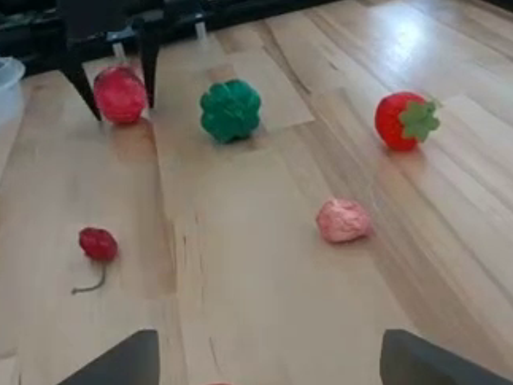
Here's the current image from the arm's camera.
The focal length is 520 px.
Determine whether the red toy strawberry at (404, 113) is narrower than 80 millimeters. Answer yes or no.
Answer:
Yes.
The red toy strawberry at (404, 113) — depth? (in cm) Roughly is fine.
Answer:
34 centimeters.
